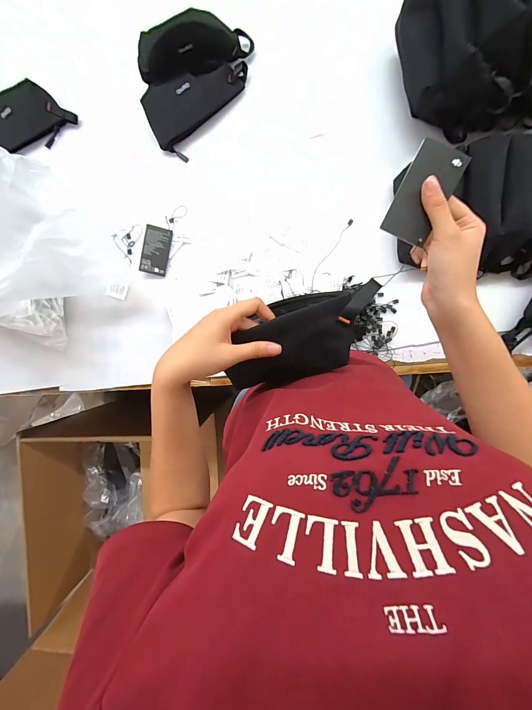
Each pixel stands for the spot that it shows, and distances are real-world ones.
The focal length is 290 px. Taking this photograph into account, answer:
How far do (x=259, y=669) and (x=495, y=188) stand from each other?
62.1 centimetres

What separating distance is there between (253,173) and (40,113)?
44.7 cm

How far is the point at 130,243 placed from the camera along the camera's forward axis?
0.589 meters

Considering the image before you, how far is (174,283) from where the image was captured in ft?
1.890

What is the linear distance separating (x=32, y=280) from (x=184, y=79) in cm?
44.2

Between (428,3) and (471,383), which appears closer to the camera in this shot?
(471,383)

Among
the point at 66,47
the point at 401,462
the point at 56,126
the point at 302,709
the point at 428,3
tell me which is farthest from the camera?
the point at 66,47

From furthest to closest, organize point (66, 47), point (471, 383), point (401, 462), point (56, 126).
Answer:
point (66, 47)
point (56, 126)
point (471, 383)
point (401, 462)

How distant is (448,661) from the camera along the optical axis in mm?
132

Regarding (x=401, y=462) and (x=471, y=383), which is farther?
(x=471, y=383)

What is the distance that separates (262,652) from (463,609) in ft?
0.334

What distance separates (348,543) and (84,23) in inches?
59.24

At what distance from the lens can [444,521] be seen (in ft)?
0.561

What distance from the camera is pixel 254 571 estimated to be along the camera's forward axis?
0.167 metres

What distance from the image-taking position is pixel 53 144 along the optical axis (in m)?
0.595

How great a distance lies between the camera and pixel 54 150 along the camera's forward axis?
23.46 inches

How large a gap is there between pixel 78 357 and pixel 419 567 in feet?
2.158

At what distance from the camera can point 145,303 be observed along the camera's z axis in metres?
0.588

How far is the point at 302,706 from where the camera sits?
129 millimetres

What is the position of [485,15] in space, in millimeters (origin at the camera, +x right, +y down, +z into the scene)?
(293, -453, 389)

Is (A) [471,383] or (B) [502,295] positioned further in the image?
(B) [502,295]

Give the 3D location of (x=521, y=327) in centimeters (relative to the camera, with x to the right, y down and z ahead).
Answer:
(44.0, -4.7, 50.1)

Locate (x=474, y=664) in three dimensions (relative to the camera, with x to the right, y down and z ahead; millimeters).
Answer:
(92, 137, 129)
